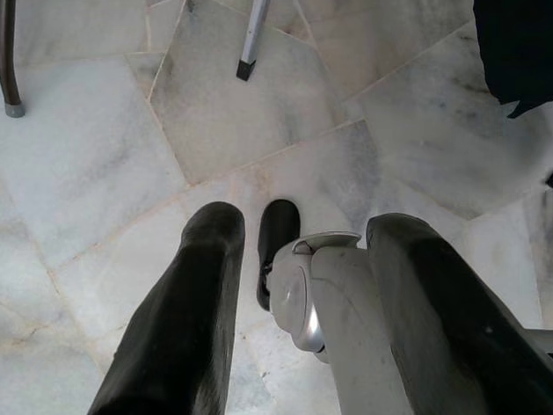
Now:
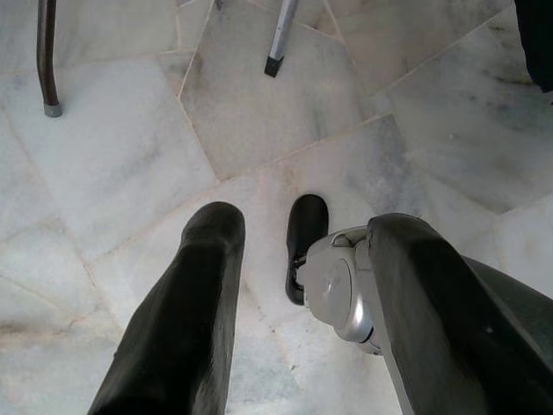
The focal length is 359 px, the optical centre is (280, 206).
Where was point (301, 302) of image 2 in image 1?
[269, 309]
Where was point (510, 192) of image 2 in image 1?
[478, 199]
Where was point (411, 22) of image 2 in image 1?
[383, 29]
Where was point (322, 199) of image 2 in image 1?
[293, 204]
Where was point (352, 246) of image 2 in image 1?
[312, 253]
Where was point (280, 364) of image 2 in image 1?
[251, 371]
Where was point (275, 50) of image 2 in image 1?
[247, 54]
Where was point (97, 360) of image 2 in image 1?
[60, 370]
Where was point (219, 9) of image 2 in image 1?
[190, 10]
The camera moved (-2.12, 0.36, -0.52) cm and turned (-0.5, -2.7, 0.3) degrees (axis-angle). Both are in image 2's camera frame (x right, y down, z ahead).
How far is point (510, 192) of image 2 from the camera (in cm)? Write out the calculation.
In image 1: (478, 199)
Lens distortion: small
Corrected for the turn = (478, 199) rotated by (0.5, 2.7, -0.3) degrees = (501, 195)
Parallax in x = 501 - 510 = -9 px, too small to triangulate
Depth by eye ~ 64.7 cm
